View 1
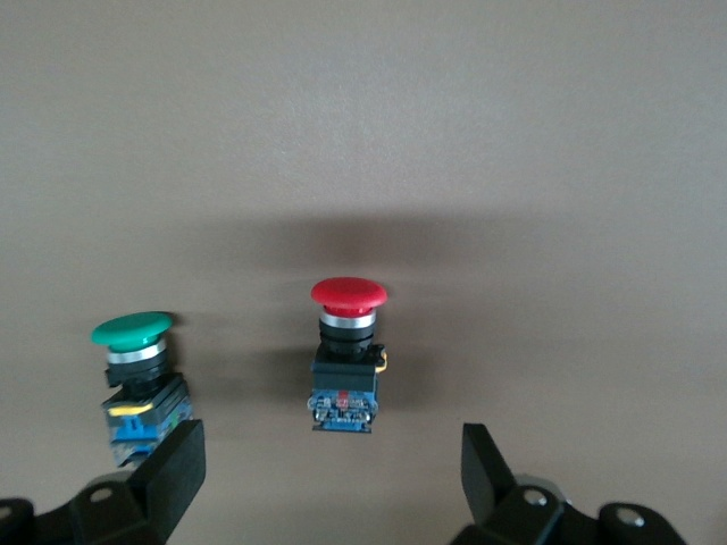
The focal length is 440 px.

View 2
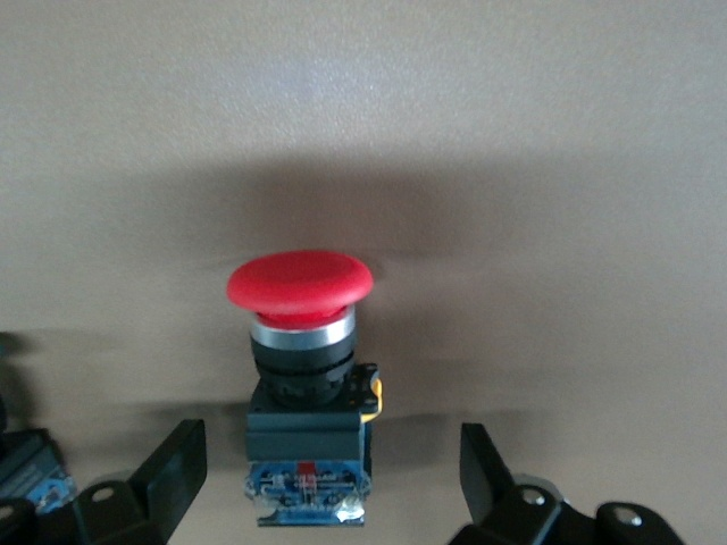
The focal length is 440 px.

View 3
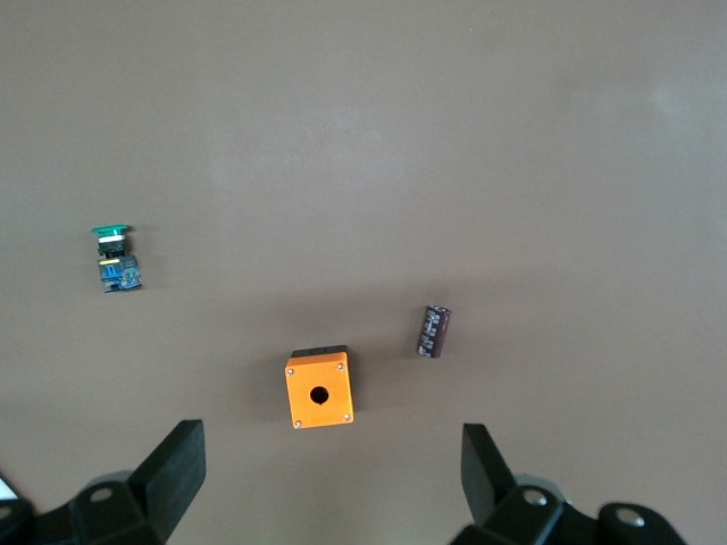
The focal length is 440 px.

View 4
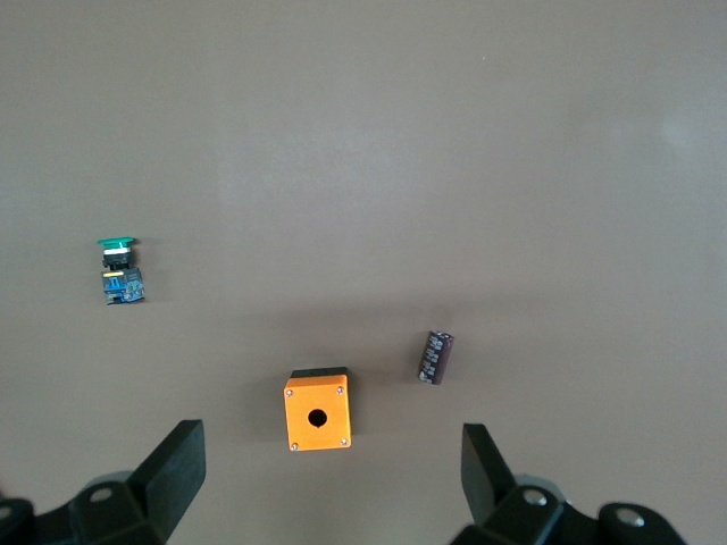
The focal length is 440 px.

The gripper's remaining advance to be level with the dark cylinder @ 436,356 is 36.7 cm.
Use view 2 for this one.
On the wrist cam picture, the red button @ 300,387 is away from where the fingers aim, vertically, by 3.4 cm up.
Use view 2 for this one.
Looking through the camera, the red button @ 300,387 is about 11.9 cm away.
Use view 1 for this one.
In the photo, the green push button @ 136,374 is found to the left of the gripper.
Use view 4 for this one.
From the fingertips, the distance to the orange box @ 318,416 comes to 37.6 cm.
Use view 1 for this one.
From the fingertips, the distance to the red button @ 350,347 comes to 6.5 cm.
